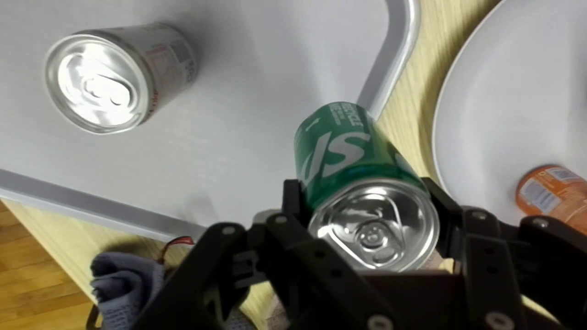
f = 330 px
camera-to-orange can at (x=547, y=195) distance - 297 millimeters
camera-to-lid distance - 138 millimeters
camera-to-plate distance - 294 millimeters
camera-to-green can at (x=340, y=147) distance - 154 millimeters
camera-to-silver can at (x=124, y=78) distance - 179 millimeters
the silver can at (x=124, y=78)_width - 57 millimeters
